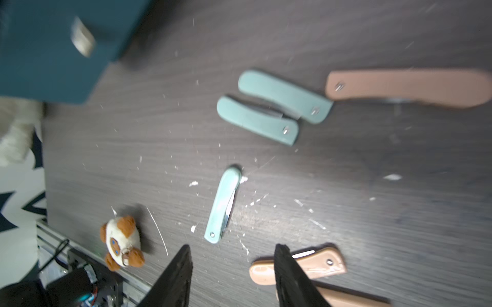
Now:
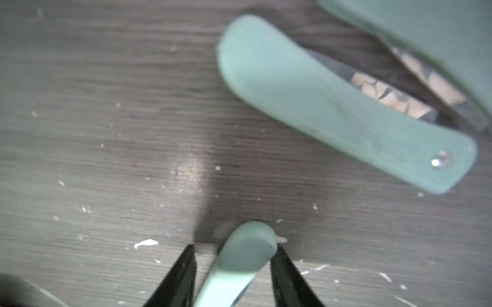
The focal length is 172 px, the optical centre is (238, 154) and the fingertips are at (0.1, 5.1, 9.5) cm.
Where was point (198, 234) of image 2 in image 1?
[212, 176]
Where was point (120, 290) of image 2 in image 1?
[179, 214]
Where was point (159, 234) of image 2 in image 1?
[198, 178]
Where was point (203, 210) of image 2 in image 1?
[214, 164]
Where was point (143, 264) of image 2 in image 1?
[191, 196]
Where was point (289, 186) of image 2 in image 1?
[244, 151]
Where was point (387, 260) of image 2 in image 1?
[294, 190]
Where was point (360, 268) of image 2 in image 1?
[283, 195]
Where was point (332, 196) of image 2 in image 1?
[261, 154]
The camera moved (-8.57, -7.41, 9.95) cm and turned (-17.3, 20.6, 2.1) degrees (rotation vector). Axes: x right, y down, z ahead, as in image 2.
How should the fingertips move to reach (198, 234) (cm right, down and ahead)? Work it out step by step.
Same point in image 1: (212, 176)
Lens distortion: small
With the camera's turn undone = (212, 176) rotated by (17.3, -20.6, -2.1) degrees = (141, 125)
Parallax in y = 125 - 234 = -109 px
Pixels from centre = 125 - 154 = -29 px
Depth = (focal length * move down - pixels from centre * move ahead) / parallax = (172 * (-7.41) - (-29) * 9.95) / (-109) = (-1274.52 - (-288.55)) / (-109) = -985.97 / (-109) = 9.0 cm
Right of the camera ≈ -2.1 cm
Down from the camera ≈ 3.9 cm
Offset = (right, down, depth) - fingertips = (-2.1, 3.9, 9.0) - (0.1, 5.1, 9.5) = (-2.2, -1.2, -0.5) cm
Between the fingers? maybe
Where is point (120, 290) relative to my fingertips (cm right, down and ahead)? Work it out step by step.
Same point in image 1: (179, 214)
Lens distortion: small
With the camera's turn undone = (179, 214) rotated by (17.3, -20.6, -2.1) degrees = (105, 169)
Parallax in y = 169 - 290 = -121 px
Pixels from centre = 169 - 154 = 15 px
Depth = (focal length * move down - pixels from centre * move ahead) / parallax = (172 * (-7.41) - 15 * 9.95) / (-121) = (-1274.52 - 149.25) / (-121) = -1423.77 / (-121) = 11.8 cm
Right of the camera ≈ -8.2 cm
Down from the camera ≈ 8.7 cm
Offset = (right, down, depth) - fingertips = (-8.2, 8.7, 11.8) - (0.1, 5.1, 9.5) = (-8.3, 3.6, 2.3) cm
Between the fingers? no
